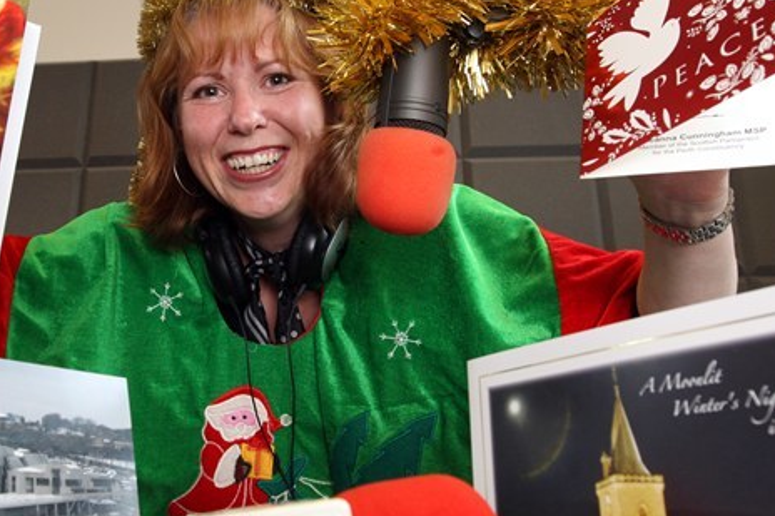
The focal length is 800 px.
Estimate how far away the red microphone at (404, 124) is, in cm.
47.7
